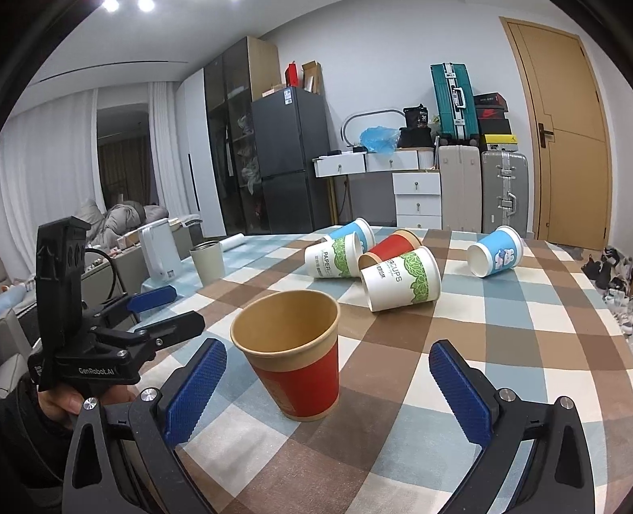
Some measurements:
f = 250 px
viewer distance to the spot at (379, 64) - 212 centimetres
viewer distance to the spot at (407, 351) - 23 centimetres
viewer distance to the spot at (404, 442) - 13 centimetres
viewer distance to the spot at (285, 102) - 225 centimetres
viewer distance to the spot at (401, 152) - 180 centimetres
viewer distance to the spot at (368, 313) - 31 centimetres
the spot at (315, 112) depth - 249 centimetres
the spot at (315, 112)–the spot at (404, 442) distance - 297 centimetres
